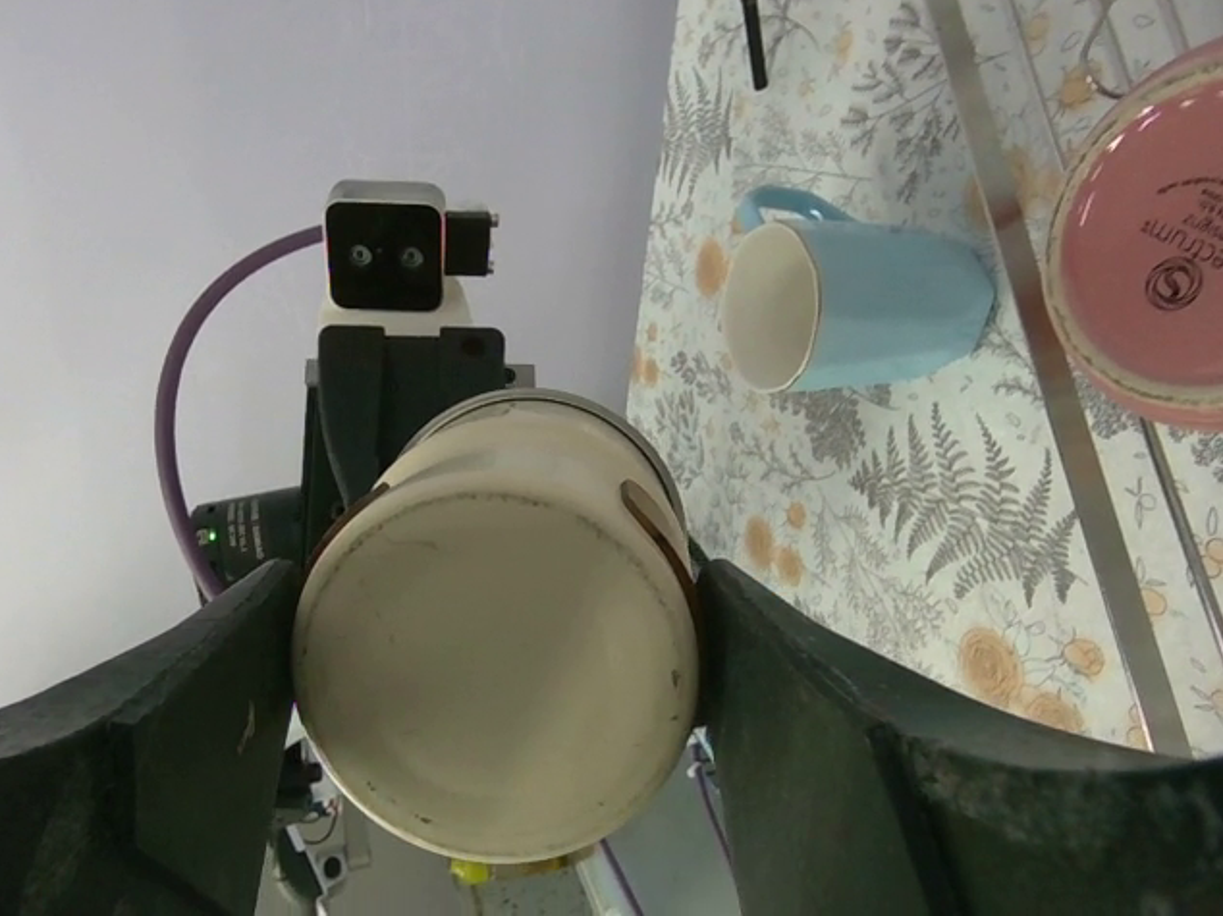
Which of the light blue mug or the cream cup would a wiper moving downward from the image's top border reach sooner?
the light blue mug

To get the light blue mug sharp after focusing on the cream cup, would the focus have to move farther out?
yes

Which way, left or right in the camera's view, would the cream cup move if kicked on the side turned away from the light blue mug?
right

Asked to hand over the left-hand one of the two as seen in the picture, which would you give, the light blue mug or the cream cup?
the cream cup

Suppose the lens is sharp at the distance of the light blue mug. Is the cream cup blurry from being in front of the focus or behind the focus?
in front of the focus

